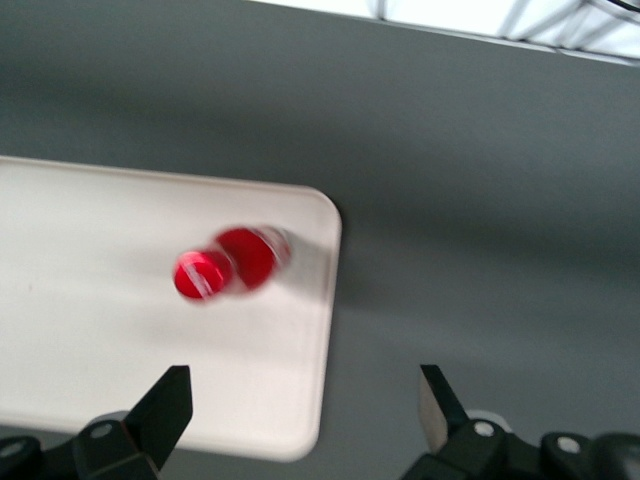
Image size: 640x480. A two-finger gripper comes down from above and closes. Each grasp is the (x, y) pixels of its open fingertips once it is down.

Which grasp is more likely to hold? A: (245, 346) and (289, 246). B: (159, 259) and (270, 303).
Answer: B

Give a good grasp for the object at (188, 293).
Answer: [[214, 227], [246, 306]]

